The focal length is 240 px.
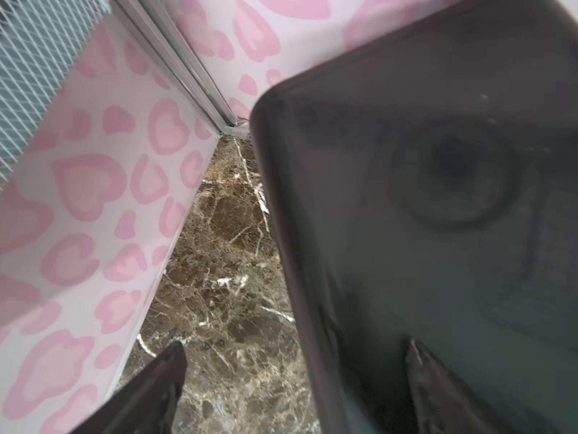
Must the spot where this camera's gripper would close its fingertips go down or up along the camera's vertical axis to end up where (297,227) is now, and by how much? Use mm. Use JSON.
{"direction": "up", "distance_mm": 45}

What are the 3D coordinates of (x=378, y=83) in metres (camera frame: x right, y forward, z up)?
(0.050, 0.136, 0.071)

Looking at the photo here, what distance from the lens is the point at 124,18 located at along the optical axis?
255 mm

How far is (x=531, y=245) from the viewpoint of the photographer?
4.04 inches

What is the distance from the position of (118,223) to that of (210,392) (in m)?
0.23

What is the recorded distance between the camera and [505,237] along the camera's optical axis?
0.10 meters

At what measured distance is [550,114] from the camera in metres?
0.11

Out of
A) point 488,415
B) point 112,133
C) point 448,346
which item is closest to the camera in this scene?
point 488,415

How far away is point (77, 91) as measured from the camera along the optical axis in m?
0.24

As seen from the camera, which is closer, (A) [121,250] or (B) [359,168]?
(B) [359,168]

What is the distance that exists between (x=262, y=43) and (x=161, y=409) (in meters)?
0.30

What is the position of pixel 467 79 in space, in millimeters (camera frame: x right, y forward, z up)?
(94, 125, 68)

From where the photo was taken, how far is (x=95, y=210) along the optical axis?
0.942 ft

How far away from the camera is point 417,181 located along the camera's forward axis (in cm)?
11.9

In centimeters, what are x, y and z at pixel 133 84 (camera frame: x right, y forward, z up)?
(-18.2, 28.8, 14.5)

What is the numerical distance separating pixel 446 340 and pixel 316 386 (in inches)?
2.33

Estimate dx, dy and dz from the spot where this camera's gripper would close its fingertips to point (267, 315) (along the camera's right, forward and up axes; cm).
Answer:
(-2.9, 20.7, -6.4)

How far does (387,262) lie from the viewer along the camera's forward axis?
0.11 m

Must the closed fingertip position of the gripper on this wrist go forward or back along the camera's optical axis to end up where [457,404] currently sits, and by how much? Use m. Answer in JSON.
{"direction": "back", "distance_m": 0.027}

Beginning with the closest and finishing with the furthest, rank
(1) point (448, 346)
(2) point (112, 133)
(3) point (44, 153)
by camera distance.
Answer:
1. (1) point (448, 346)
2. (3) point (44, 153)
3. (2) point (112, 133)

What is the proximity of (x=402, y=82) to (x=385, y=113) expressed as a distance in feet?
0.07

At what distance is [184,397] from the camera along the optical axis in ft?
0.99

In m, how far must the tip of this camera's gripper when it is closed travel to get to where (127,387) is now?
0.05

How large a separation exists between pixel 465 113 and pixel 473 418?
12.2 centimetres

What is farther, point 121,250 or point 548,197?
point 121,250

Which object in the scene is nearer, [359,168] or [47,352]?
[359,168]

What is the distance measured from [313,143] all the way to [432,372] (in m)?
0.11
